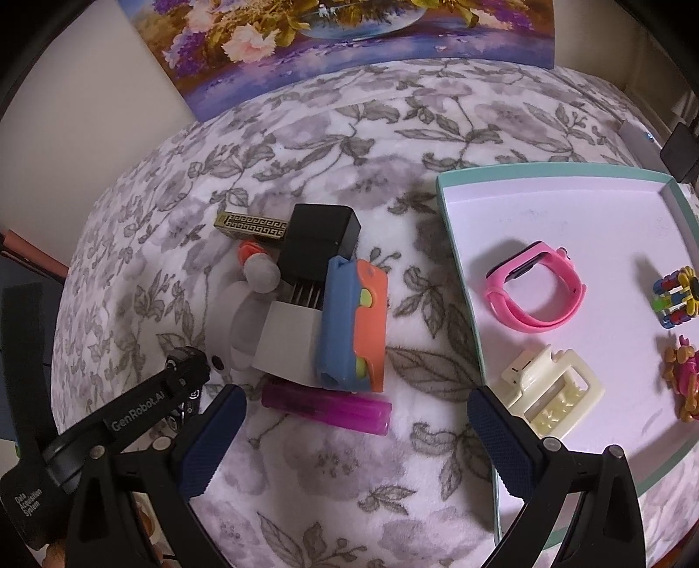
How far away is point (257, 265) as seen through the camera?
0.462 ft

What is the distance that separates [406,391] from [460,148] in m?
0.192

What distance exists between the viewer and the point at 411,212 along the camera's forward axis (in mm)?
179

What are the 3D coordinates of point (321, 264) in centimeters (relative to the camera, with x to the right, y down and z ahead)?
(-1.9, -2.5, 15.5)

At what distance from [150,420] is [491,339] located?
18.4cm

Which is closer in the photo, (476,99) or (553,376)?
(553,376)

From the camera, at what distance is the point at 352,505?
134 millimetres

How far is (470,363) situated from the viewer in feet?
0.472

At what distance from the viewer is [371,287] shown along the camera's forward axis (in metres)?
0.147

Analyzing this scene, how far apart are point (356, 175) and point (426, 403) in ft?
0.579

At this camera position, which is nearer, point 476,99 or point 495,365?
point 495,365

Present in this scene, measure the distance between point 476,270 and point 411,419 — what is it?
0.322 feet

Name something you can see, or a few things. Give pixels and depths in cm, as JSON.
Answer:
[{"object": "purple lighter", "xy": [327, 408], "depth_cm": 14.2}, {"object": "mint-edged white tray", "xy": [567, 210], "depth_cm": 14.6}]

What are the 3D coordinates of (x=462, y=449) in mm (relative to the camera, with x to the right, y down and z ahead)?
(62, 81, 130)

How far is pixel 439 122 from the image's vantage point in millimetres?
198

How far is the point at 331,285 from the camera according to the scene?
0.136 metres

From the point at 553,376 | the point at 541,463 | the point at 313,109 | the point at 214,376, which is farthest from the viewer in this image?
the point at 313,109

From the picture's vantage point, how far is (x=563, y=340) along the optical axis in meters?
0.127
